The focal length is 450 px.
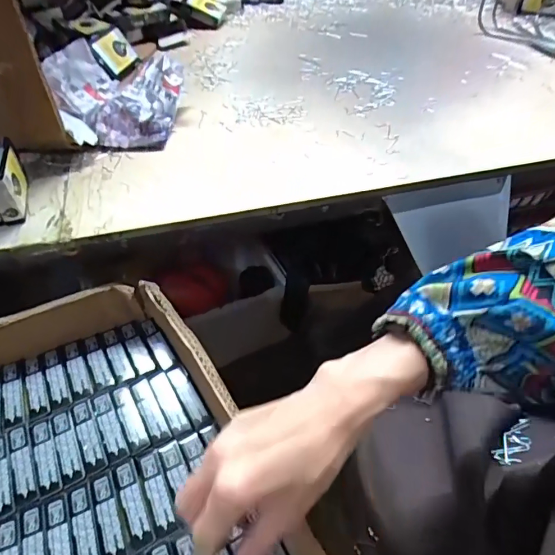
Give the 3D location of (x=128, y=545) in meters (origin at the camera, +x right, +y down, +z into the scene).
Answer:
(-0.117, 0.210, 0.352)

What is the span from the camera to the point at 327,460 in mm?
270

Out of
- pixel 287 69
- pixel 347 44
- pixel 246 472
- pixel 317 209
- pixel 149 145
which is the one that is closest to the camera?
pixel 246 472

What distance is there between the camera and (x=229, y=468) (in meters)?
0.26

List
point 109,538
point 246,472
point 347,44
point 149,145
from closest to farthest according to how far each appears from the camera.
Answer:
point 246,472
point 109,538
point 149,145
point 347,44

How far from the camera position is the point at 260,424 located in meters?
0.28

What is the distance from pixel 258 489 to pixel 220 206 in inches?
15.94

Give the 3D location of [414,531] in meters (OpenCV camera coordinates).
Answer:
(0.120, 0.223, 0.398)

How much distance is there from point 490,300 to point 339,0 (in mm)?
804

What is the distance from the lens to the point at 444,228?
51.0 centimetres

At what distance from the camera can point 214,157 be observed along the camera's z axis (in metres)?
0.57

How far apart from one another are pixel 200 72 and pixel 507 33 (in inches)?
19.93

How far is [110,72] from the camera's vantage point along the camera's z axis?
60.2 cm

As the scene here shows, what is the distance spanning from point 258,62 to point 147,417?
1.817 ft

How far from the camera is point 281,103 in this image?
593mm

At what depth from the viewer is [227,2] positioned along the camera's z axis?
81.7 centimetres

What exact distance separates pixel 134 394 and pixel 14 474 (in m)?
0.12

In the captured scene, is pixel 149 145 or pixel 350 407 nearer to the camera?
pixel 350 407

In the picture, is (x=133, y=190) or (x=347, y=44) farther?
(x=347, y=44)

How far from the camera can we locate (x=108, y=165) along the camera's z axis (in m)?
0.51

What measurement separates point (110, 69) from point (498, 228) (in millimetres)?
537

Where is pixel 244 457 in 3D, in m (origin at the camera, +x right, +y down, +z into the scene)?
(-0.019, 0.106, 0.266)

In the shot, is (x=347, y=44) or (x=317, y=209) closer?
(x=317, y=209)
